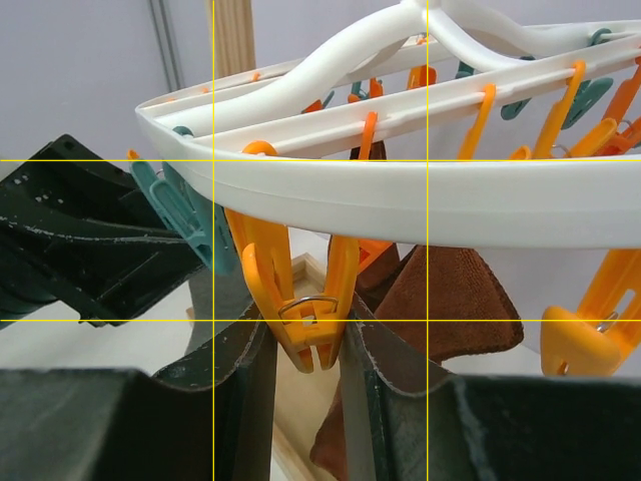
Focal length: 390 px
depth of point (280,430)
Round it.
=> 51 centimetres
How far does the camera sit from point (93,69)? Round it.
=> 76 centimetres
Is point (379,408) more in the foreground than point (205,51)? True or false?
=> true
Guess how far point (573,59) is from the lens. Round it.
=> 19 centimetres
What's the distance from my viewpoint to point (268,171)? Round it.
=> 9 centimetres
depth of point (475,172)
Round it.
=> 8 centimetres
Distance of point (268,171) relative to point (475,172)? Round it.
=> 5 centimetres
